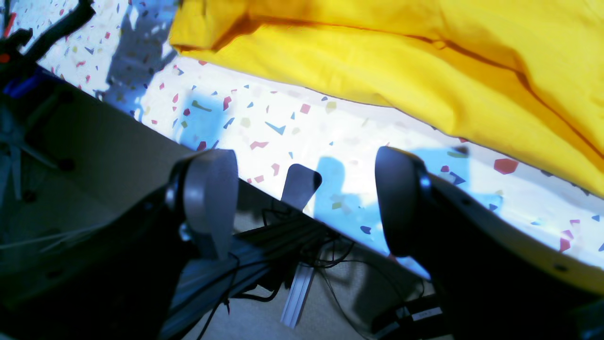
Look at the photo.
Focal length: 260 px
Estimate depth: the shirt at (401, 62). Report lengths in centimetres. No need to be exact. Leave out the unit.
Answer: 22
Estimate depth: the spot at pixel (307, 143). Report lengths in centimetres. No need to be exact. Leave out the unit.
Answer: 25
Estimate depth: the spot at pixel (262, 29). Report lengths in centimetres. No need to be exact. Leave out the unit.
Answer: 27
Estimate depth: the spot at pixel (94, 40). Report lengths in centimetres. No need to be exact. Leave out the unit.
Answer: 38
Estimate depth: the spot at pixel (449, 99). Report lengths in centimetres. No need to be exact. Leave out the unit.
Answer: 20
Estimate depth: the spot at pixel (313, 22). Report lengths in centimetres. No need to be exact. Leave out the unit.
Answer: 26
